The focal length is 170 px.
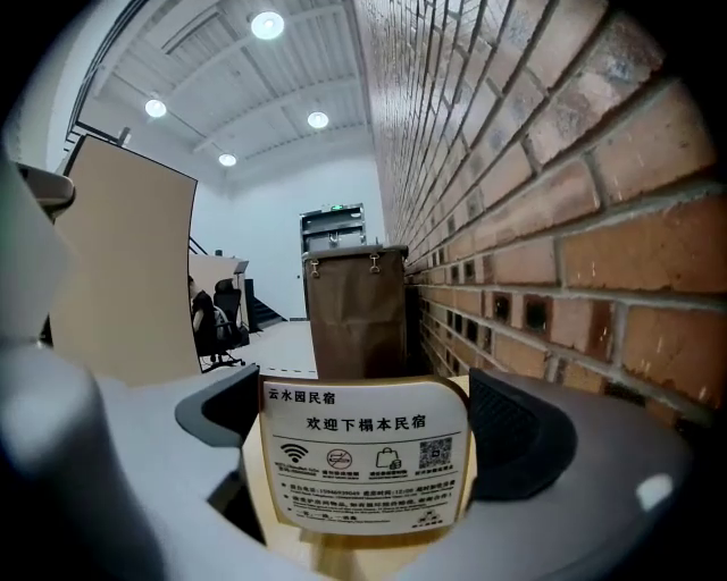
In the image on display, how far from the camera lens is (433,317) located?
0.61 metres

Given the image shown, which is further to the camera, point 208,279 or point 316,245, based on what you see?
point 316,245

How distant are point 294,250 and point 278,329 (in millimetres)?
2212

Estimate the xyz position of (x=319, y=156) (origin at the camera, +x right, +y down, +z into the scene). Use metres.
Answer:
(-1.268, -3.978, 4.355)

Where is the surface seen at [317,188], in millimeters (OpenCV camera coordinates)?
(-1266, -2824, 4430)

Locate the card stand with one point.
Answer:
(366,460)

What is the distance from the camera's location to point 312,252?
626 millimetres

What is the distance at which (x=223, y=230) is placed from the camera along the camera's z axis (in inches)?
169.36

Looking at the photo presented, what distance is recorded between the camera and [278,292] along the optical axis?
4.67 meters

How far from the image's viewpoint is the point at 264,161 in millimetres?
4470

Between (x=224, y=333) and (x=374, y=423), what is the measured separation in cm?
201.4

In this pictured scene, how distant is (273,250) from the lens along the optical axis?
4618mm

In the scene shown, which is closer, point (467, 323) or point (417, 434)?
point (417, 434)

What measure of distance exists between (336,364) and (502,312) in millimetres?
567

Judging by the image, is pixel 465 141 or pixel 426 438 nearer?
pixel 426 438

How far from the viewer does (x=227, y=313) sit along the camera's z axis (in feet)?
5.32

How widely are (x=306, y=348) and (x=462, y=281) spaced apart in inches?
96.53

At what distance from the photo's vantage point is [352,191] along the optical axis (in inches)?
171.47
